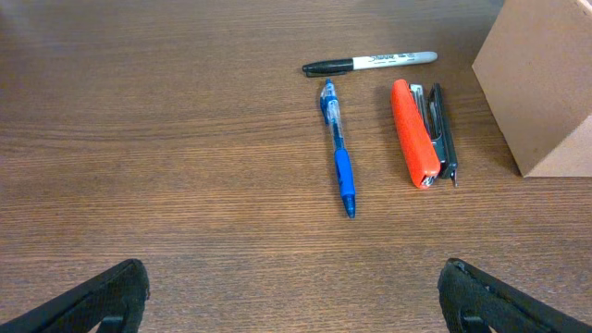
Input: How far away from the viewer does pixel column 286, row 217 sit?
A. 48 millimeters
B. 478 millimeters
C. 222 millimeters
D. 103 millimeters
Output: C.
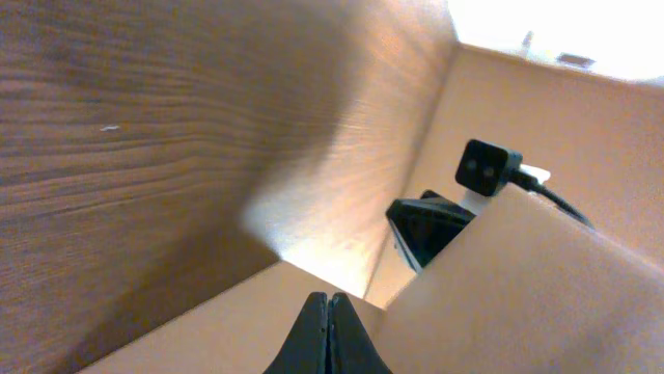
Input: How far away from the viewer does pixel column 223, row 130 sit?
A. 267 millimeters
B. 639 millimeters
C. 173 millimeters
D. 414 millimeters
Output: C.
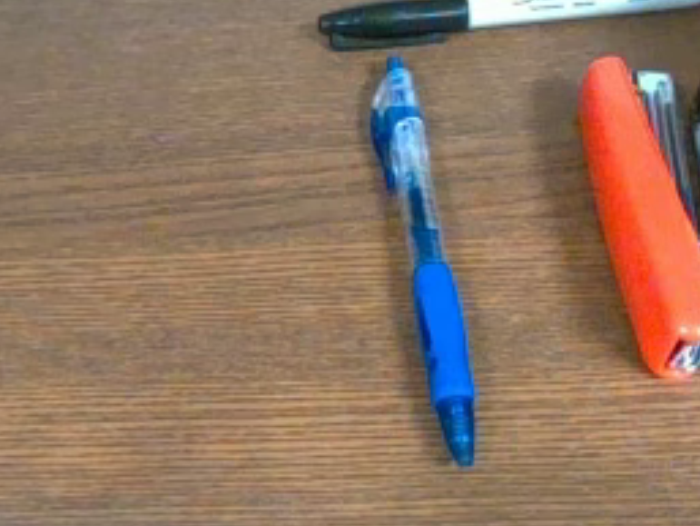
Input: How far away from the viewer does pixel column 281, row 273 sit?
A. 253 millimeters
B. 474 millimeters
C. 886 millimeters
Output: A.
